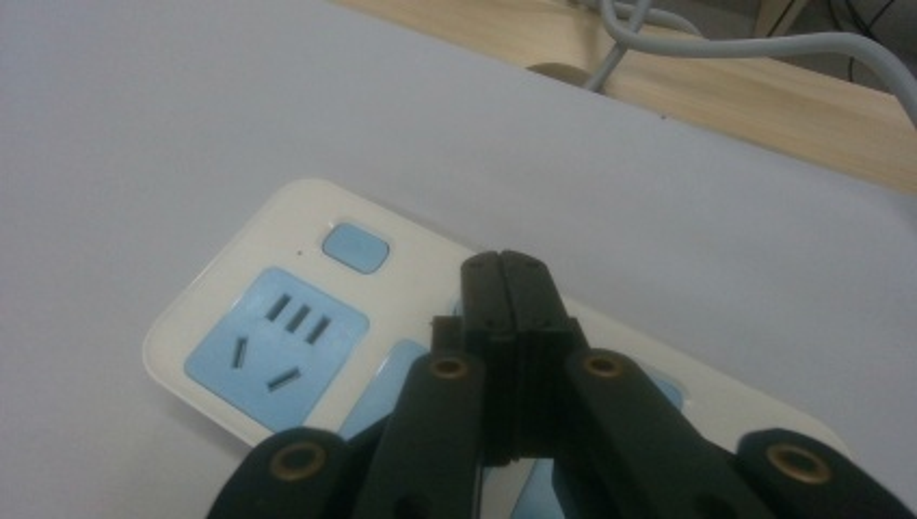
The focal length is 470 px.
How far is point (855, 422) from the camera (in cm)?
14.3
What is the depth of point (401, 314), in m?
0.122
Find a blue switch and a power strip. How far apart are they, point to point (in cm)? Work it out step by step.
Blue switch: pixel (357, 247), depth ≈ 13.2 cm
Power strip: pixel (221, 295), depth ≈ 12.3 cm
Gap in the image plane ≈ 3.6 cm
Depth gap = 13.2 - 12.3 = 0.9 cm
Total distance = √(gap in the image plane² + depth gap²) = √(3.6² + 0.9²) = 3.7 cm
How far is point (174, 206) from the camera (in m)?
0.173
